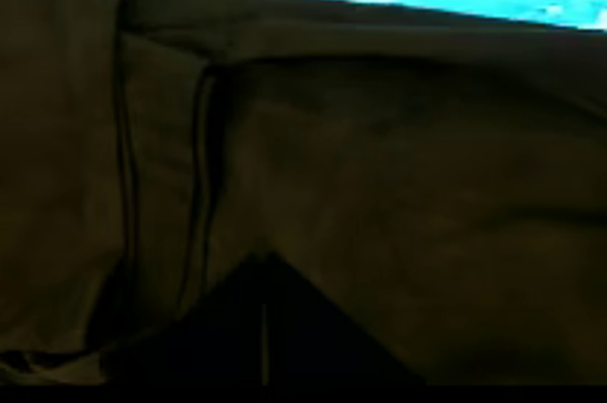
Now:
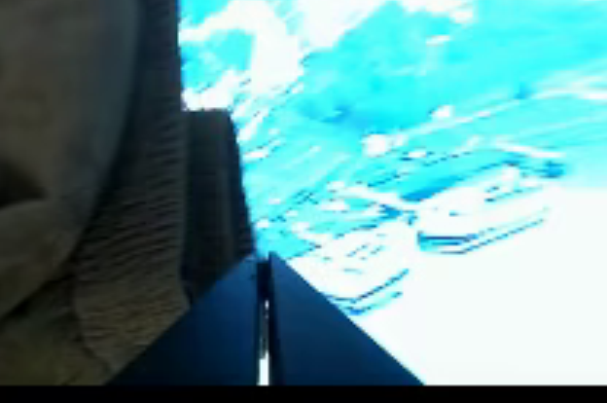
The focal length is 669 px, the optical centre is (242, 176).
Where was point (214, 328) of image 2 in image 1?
on the gripper
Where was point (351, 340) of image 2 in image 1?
on the gripper
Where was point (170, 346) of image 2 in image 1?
on the gripper
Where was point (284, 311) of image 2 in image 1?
on the gripper
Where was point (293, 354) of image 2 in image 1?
on the gripper
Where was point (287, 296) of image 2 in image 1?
on the gripper
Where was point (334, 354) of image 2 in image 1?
on the gripper
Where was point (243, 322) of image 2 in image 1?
on the gripper
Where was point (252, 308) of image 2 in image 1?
on the gripper
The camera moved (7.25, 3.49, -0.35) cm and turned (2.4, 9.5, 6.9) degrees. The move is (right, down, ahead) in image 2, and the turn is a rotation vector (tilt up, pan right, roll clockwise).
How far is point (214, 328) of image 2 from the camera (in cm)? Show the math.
Match in image 1: it moves with the camera, so can't triangulate
Estimated depth ≈ 12.1 cm
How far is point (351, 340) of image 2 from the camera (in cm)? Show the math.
Match in image 1: it moves with the camera, so can't triangulate
Estimated depth ≈ 11.7 cm
